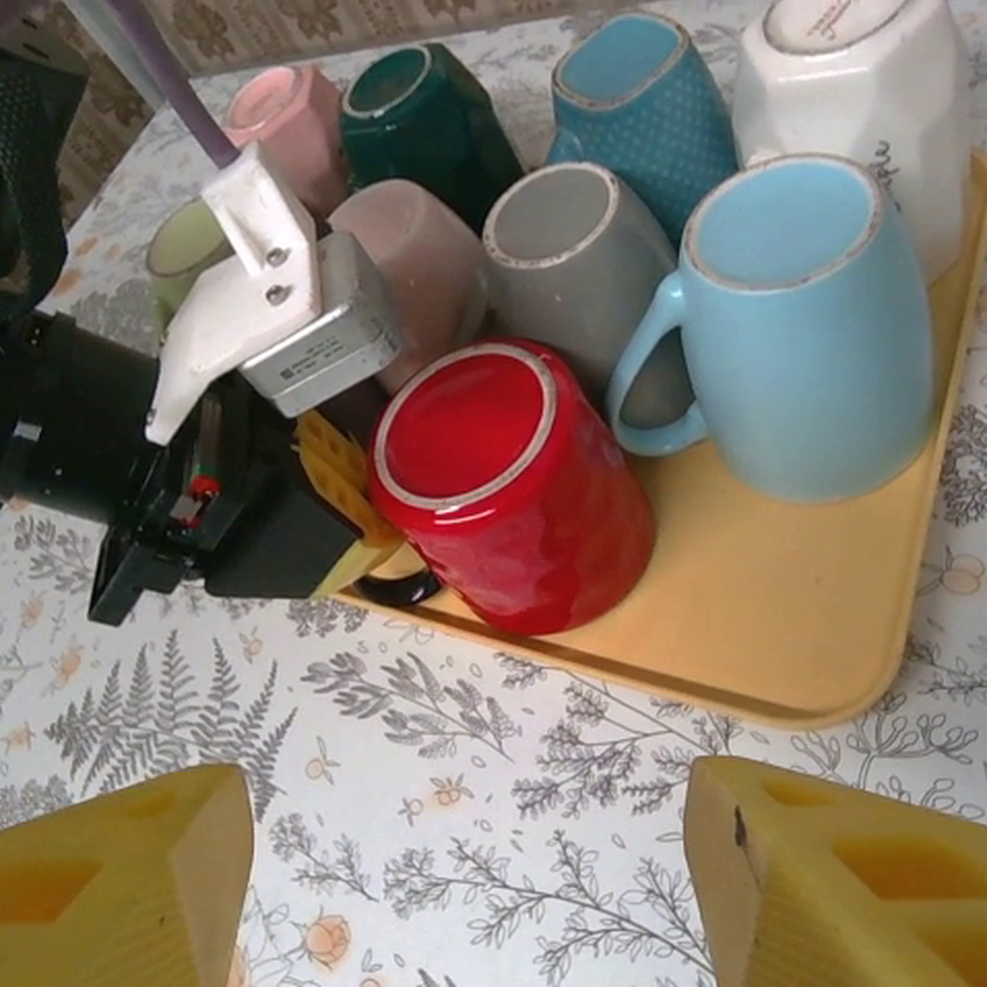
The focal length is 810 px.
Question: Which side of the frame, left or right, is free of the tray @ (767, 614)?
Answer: Left.

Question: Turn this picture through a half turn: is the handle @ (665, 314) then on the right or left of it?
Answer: Left.

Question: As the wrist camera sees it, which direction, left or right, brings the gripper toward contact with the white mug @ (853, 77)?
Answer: Right.

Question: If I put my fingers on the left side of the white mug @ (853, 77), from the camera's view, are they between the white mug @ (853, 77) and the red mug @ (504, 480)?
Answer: Yes.

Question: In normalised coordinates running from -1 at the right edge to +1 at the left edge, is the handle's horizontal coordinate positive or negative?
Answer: Negative.

